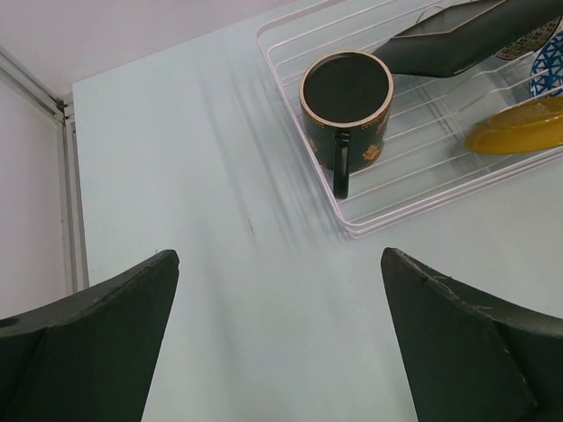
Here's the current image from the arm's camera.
1. Find the depth of the mug at [346, 107].
(A) 39 cm (B) 78 cm
A
2. How much distance separates the camera from the rack at [397, 209]?
(A) 32 cm (B) 46 cm (C) 22 cm
B
3. Determine whether the spot at [401, 92] or the spot at [107, 106] is closer to the camera.
(A) the spot at [107, 106] (B) the spot at [401, 92]
B
4. Estimate the distance between the camera and the spot at [71, 142].
(A) 253 cm (B) 62 cm (C) 513 cm (D) 125 cm
B
